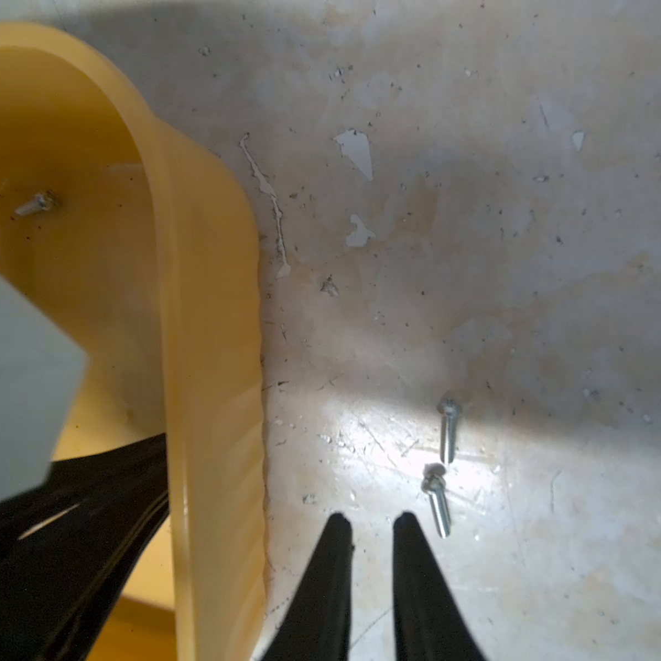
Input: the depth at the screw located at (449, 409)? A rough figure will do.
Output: 0.14 m
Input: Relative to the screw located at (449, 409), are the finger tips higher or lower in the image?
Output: Lower
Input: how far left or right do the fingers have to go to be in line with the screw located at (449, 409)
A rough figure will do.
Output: Right 0.04 m
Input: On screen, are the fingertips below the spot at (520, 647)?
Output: No
